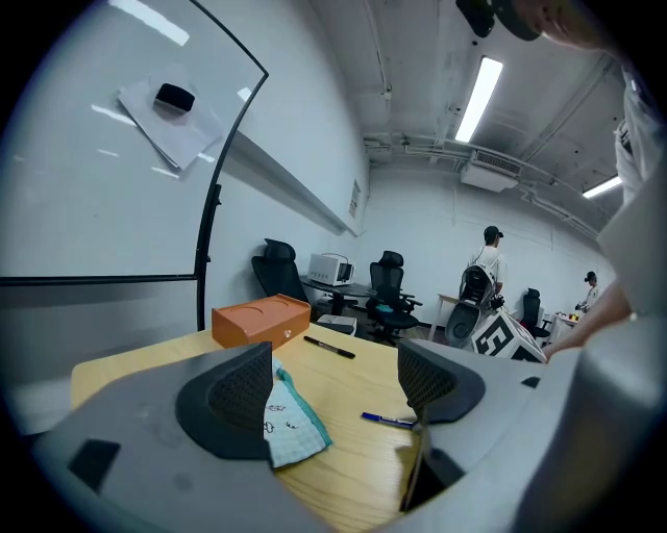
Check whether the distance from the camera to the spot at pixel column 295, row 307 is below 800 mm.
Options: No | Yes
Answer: Yes
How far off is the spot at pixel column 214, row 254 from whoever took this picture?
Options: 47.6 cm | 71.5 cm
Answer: 71.5 cm
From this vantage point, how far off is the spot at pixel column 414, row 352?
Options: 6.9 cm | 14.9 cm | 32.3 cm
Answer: 6.9 cm
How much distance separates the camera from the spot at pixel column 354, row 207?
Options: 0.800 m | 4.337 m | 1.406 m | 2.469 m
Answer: 2.469 m
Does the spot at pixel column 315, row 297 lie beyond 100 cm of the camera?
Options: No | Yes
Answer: Yes
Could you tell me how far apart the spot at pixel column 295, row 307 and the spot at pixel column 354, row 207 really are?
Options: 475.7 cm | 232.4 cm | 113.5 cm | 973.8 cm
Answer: 232.4 cm
